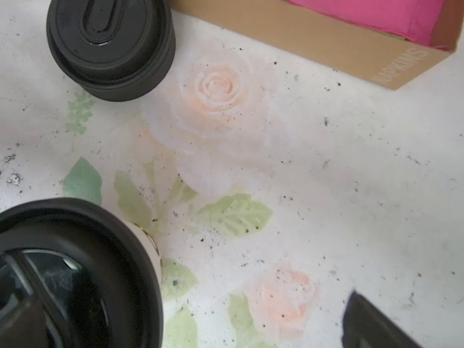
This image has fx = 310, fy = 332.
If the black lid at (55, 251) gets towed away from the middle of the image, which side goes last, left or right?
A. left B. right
B.
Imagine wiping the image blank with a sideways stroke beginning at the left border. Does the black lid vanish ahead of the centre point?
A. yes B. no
A.
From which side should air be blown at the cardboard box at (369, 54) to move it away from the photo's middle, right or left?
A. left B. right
A.
